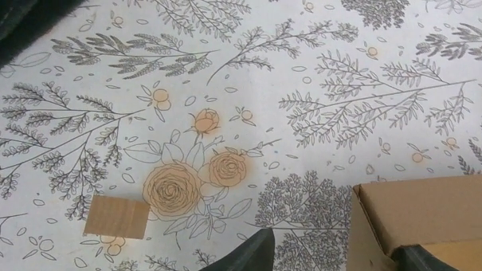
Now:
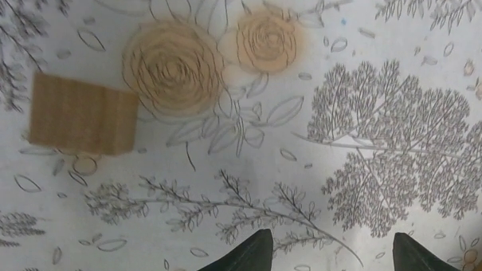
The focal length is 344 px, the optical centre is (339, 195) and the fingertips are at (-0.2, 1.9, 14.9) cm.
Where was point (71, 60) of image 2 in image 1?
[116, 189]
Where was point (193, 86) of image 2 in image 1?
[182, 198]
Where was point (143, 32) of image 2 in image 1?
[156, 171]
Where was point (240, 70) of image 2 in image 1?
[211, 186]
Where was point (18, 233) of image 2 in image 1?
out of view
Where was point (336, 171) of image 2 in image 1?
[277, 246]
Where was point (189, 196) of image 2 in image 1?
[175, 267]
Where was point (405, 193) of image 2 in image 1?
[333, 260]
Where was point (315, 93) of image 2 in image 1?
[259, 195]
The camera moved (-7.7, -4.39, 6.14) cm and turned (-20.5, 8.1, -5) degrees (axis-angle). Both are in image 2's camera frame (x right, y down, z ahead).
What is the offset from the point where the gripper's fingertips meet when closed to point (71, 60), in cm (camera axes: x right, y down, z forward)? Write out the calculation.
Match in image 1: (116, 189)
Lens distortion: small
Without the rotation = (116, 189) rotated by (20.5, -8.1, 5) degrees = (21, 23)
Parallax in x = 21 - 71 = -50 px
Pixels from centre = 21 - 339 = -318 px
Depth = (focal length * move right - pixels from centre * move ahead) / parallax = (344 * (-7.7) - (-318) * 6.14) / (-50) = (-2648.8 - (-1952.52)) / (-50) = -696.28 / (-50) = 13.9 cm
Right of the camera ~ -11.0 cm
Down from the camera ~ -5.6 cm
From the fingertips = (right, down, depth) - fingertips = (-11.0, -5.6, 13.9) - (-0.2, 1.9, 14.9) = (-10.8, -7.5, -1.0) cm
If I closed now, would that point be between the fingertips? no
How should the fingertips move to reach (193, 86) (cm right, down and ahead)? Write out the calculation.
Match in image 1: (182, 198)
Lens distortion: small
Without the rotation = (182, 198) rotated by (20.5, -8.1, 5) degrees = (110, 45)
Parallax in x = 110 - 193 = -83 px
Pixels from centre = 110 - 339 = -229 px
Depth = (focal length * move right - pixels from centre * move ahead) / parallax = (344 * (-7.7) - (-229) * 6.14) / (-83) = (-2648.8 - (-1406.06)) / (-83) = -1242.74 / (-83) = 15.0 cm
Right of the camera = (x - centre x) * depth / focal length = (193 - 339) * 15.0 / 344 = -6.4 cm
Down from the camera = (y - centre y) * depth / focal length = (86 - 195) * 15.0 / 344 = -4.8 cm
From the fingertips = (right, down, depth) - fingertips = (-6.4, -4.8, 15.0) - (-0.2, 1.9, 14.9) = (-6.2, -6.7, 0.1) cm
If I closed now, would that point be between the fingertips? no
